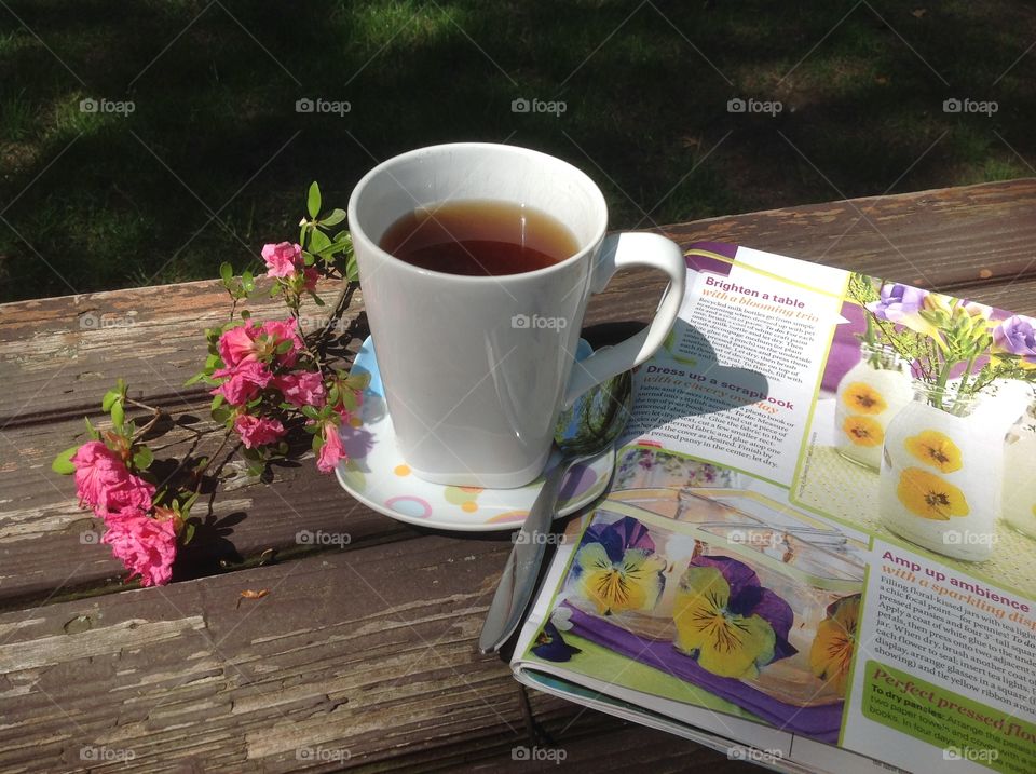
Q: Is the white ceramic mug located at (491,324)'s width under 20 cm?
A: Yep
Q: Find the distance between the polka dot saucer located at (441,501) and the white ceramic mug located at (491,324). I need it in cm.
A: 7.7
